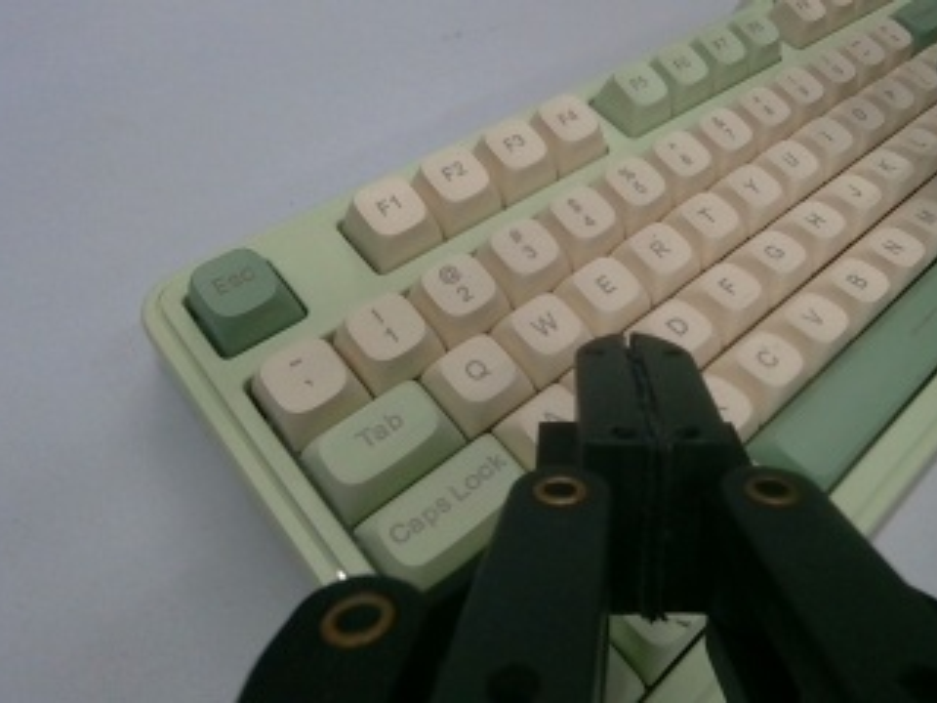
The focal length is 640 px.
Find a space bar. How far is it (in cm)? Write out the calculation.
Location: (815, 437)
Opposite edges: (874, 325), (926, 377)
Span in the image = sqrt((926 - 874)^2 + (377 - 325)^2) = 74 px
True span: about 1.7 cm
Depth = focal length * true span / span in the image = 640 * 1.7 / 74 = 14.7 cm
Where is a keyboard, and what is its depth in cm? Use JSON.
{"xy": [739, 203], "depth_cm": 17.2}
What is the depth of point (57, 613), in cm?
12.9
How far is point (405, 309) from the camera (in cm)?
13.6
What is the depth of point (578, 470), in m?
0.071
